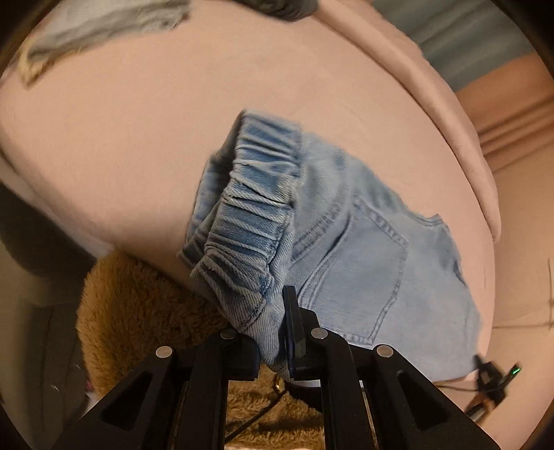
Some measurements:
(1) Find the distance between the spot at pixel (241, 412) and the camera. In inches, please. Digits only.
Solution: 6.2
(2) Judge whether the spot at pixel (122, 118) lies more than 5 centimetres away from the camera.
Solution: yes
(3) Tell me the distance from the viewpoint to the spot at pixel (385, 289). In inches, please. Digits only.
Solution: 7.3
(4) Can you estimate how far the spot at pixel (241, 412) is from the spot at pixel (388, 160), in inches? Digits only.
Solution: 13.7
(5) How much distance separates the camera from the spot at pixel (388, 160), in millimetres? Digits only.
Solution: 244
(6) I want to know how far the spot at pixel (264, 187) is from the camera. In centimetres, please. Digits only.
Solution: 9.8
